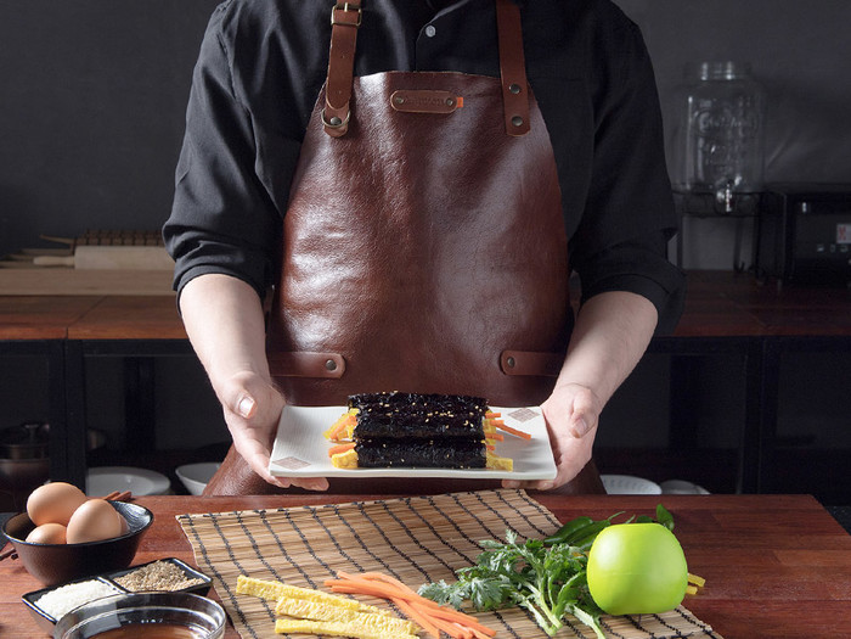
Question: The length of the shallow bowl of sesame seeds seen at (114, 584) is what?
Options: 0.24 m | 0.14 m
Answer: 0.14 m

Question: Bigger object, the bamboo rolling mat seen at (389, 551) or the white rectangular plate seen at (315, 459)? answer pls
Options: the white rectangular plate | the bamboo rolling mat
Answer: the bamboo rolling mat

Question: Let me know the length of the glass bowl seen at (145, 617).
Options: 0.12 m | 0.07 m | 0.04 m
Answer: 0.12 m

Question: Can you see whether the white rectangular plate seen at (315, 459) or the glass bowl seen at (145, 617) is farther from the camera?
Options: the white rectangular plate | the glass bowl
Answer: the white rectangular plate

